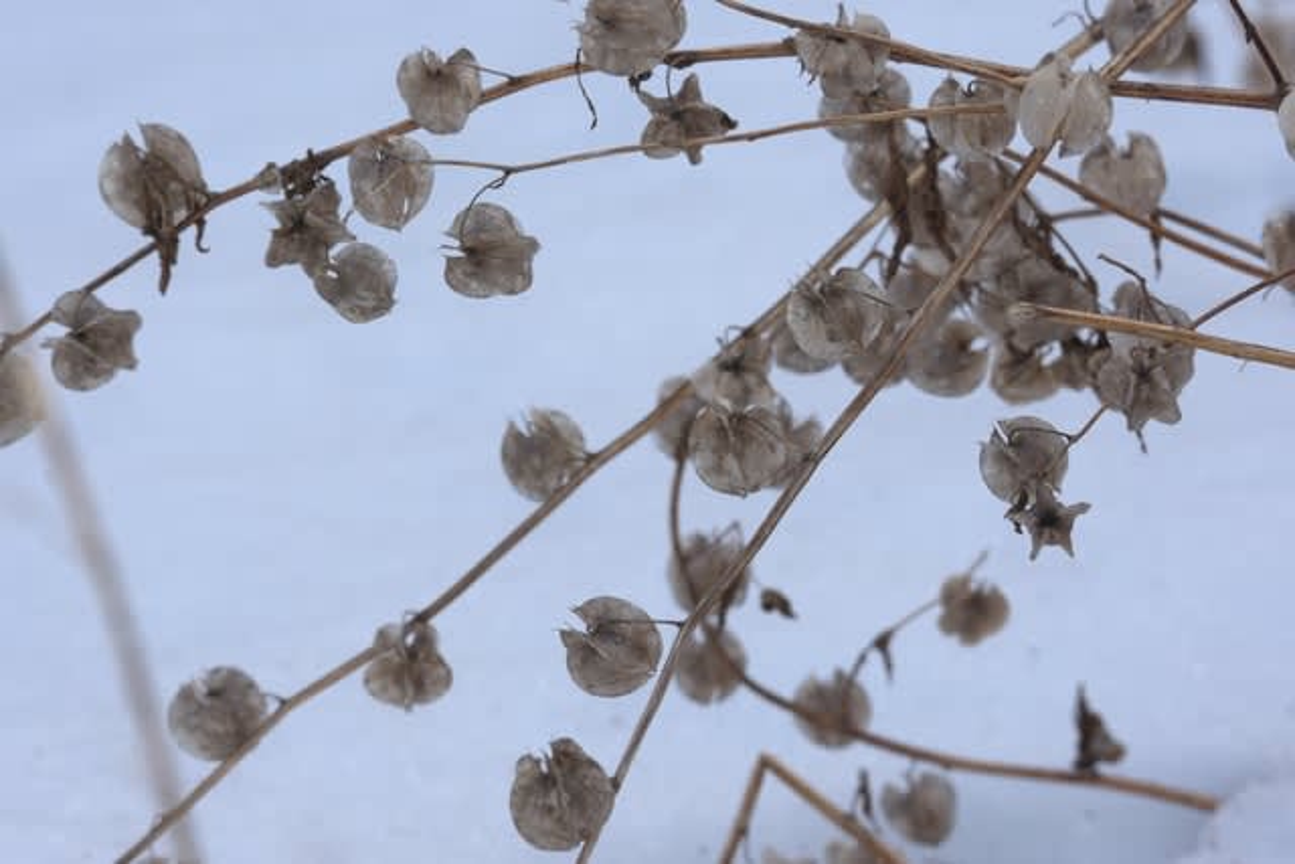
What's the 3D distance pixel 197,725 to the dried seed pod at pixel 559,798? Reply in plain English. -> The straight-line distance between pixel 197,725 and the dried seed pod at pixel 559,798 is 4.6 in.
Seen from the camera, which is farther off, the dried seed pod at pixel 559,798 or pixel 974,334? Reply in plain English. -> Given the dried seed pod at pixel 559,798 and pixel 974,334, the farther one from the lens is pixel 974,334.
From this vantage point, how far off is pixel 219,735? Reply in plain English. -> The distance from the camera to pixel 219,735 is 26.8 in.
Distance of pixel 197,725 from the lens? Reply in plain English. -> In camera coordinates, pixel 197,725 has a depth of 26.8 in.
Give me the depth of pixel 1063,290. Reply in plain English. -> Pixel 1063,290 appears at a camera distance of 27.3 in.
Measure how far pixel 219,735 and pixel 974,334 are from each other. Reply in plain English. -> A string stretched from pixel 219,735 to pixel 974,334 would measure 8.0 in.
